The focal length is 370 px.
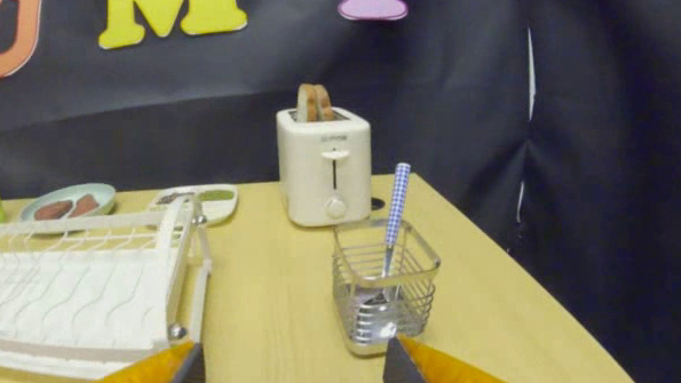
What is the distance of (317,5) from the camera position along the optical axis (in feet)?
2.347

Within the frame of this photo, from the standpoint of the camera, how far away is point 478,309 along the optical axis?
0.343 m

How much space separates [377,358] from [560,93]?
31.05 inches

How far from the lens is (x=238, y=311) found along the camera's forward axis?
1.146 ft

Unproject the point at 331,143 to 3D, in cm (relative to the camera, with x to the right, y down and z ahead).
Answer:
(-1.1, -7.0, 46.9)

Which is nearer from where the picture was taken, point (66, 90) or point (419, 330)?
point (419, 330)

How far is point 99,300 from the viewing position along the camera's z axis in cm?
31.7

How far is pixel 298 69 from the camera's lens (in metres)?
0.755

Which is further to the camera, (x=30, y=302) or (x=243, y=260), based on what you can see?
(x=243, y=260)

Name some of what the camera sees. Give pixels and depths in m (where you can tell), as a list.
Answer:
- toaster (324, 165): 0.480 m
- wire basket (383, 288)
- dish rack (41, 296): 0.302 m
- spoon (395, 215): 0.314 m
- pale green dish (68, 202): 0.599 m

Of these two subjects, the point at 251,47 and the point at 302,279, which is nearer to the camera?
the point at 302,279

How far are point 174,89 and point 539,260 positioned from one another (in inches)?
40.05

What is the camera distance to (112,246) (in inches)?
17.47

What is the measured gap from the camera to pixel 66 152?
0.691m

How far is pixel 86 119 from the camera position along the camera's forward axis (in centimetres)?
68.1

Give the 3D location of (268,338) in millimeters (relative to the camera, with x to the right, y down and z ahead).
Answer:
(-64, 156, 311)

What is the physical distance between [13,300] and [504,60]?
42.69 inches

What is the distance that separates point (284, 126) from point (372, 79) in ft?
1.216
